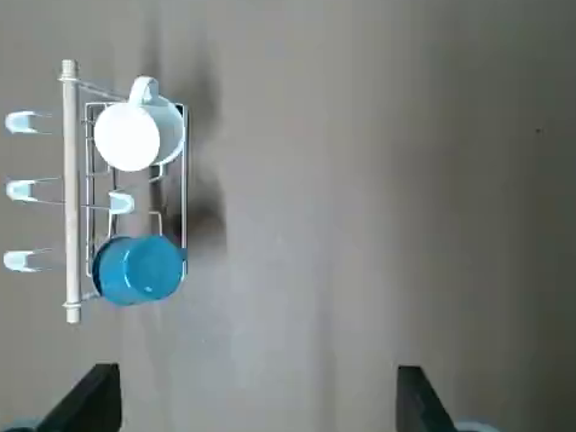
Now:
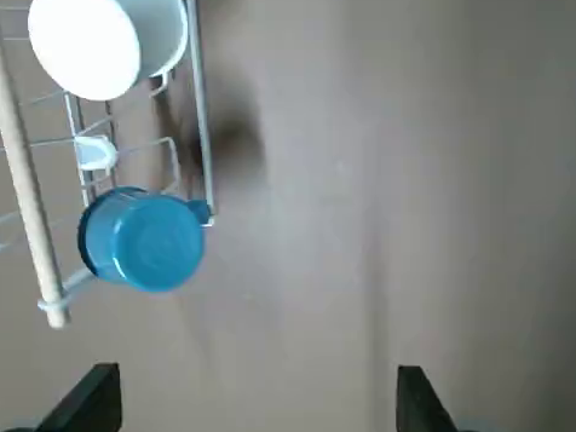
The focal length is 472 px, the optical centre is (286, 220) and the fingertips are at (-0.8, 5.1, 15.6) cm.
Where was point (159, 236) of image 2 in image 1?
[154, 265]
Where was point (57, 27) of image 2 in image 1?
[112, 129]
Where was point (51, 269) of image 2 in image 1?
[77, 279]
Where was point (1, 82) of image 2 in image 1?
[74, 155]
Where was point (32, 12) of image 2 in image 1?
[98, 121]
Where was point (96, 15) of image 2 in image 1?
[137, 123]
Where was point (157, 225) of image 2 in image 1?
[154, 256]
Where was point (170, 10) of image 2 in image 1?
[177, 125]
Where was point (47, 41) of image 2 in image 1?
[104, 136]
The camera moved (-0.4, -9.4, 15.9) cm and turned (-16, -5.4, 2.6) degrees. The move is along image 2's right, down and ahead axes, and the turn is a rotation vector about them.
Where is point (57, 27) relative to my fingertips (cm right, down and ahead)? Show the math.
In image 1: (112, 129)
Lens distortion: small
With the camera's turn undone = (112, 129) rotated by (16, 5.4, -2.6) degrees = (140, -6)
Shift in x = 140 − 57 = 83 px
Pixels from centre = 140 − 286 = -146 px
Depth = (focal length × move right − pixels from centre × move ahead) / shift = (472 × (-0.4) − (-146) × 15.9) / 83 = (-188.8 − (-2321.4)) / 83 = 2132.6 / 83 = 25.7 cm
Right of the camera ≈ -12.6 cm
Down from the camera ≈ -10.7 cm
Offset = (right, down, depth) − fingertips = (-12.6, -10.7, 25.7) − (-0.8, 5.1, 15.6) = (-11.8, -15.8, 10.1) cm
Between the fingers? no
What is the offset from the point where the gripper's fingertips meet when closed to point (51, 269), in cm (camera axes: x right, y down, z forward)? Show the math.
In image 1: (77, 279)
Lens distortion: small
With the camera's turn undone = (77, 279) rotated by (16, 5.4, -2.6) degrees = (128, 155)
Shift in y = 155 − 269 = -114 px
Pixels from centre = 155 − 220 = -65 px
Depth = (focal length × move down − pixels from centre × move ahead) / shift = (472 × (-9.4) − (-65) × 15.9) / (-114) = (-4436.8 − (-1033.5)) / (-114) = -3403.3 / (-114) = 29.9 cm
Right of the camera = (x − centre x) × depth / focal length = (51 − 286) × 29.9 / 472 = -14.9 cm
Down from the camera = (y − centre y) × depth / focal length = (269 − 220) × 29.9 / 472 = 3.1 cm
Offset = (right, down, depth) − fingertips = (-14.9, 3.1, 29.9) − (-0.8, 5.1, 15.6) = (-14.1, -2.0, 14.3) cm
Between the fingers? no
